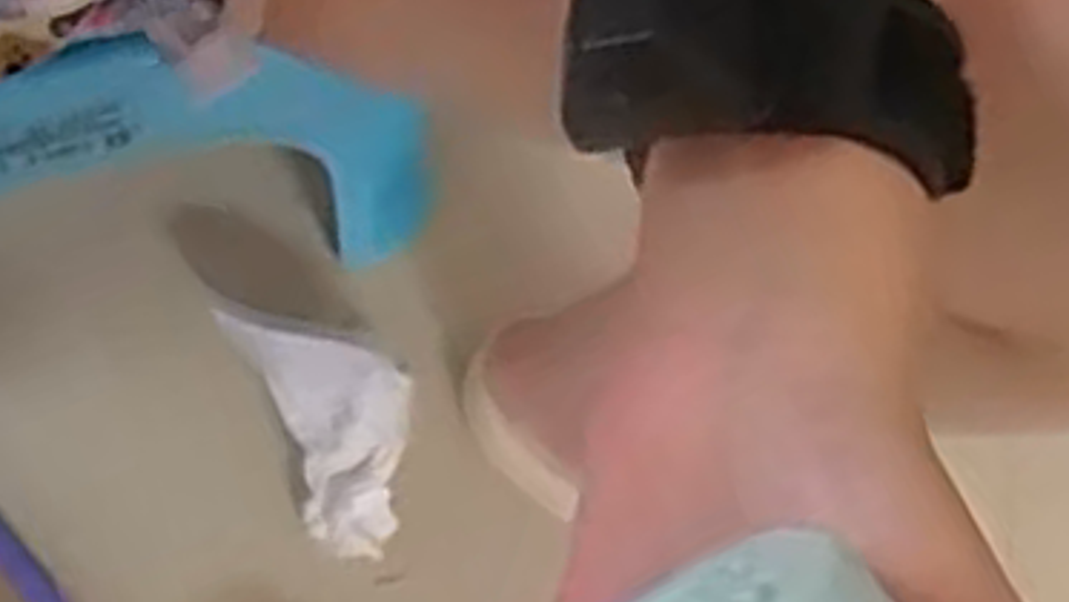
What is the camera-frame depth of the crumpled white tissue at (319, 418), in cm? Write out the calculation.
Opposite edges: (272, 315), (378, 561)
True size across the view ≈ 12.3 cm
Apparent size = √((378 - 272)² + (561 - 315)²) = 268 px
Focal length ≈ 1640 px
Depth = focal length × true size / apparent size = 1640 × 12.3 / 268 = 75.3 cm
